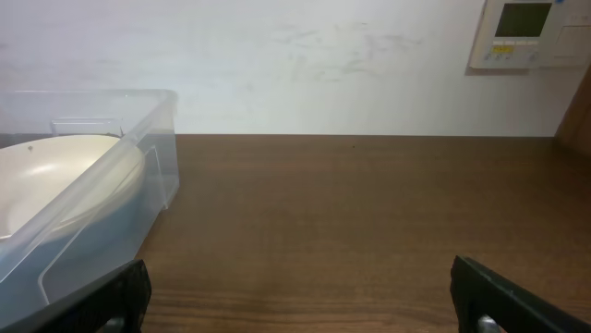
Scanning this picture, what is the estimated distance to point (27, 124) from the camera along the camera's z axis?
0.42 metres

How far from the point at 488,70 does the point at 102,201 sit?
2.147ft

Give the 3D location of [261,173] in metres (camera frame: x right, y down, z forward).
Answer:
(-0.050, 0.013, 0.489)

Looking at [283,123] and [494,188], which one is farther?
[283,123]

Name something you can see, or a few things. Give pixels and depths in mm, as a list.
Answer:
- wall control panel (531,32): 530 mm
- container (112,176): 256 mm

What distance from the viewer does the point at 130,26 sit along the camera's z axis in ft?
1.76

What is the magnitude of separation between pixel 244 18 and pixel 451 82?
0.41 metres

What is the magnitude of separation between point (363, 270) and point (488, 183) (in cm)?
28.8

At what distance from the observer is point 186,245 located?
0.35m

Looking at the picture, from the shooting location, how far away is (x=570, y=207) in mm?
412

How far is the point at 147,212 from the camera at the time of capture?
351mm

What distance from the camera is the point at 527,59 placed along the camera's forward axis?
0.55 m

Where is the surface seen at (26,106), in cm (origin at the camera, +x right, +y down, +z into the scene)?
(-36.9, -8.1, 41.1)

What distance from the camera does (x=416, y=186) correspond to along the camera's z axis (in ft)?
1.50

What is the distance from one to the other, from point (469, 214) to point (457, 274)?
367mm

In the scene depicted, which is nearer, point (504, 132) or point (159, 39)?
point (159, 39)

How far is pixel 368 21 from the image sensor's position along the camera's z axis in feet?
1.74

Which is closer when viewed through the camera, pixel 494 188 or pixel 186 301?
pixel 186 301
